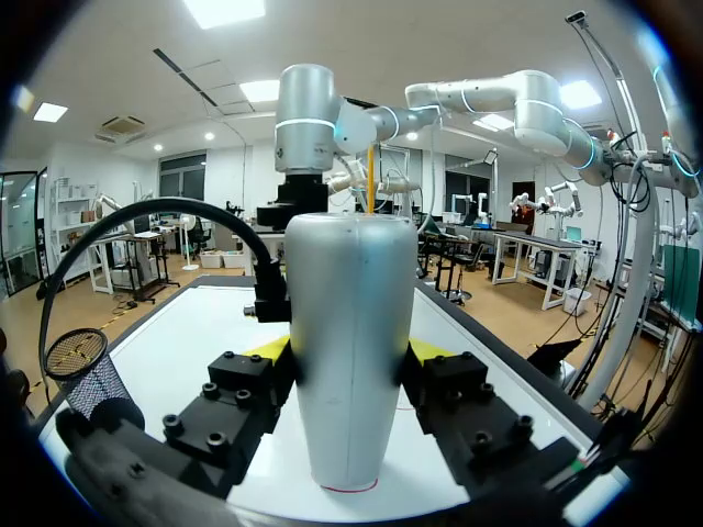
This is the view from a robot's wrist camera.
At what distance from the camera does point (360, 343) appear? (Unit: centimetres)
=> 8.2
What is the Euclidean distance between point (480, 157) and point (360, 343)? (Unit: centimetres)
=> 671.5
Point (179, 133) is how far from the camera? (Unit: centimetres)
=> 316.2
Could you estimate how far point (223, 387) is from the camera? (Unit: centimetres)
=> 6.8
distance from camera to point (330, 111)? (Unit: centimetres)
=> 31.2
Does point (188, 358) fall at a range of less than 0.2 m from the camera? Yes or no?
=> No
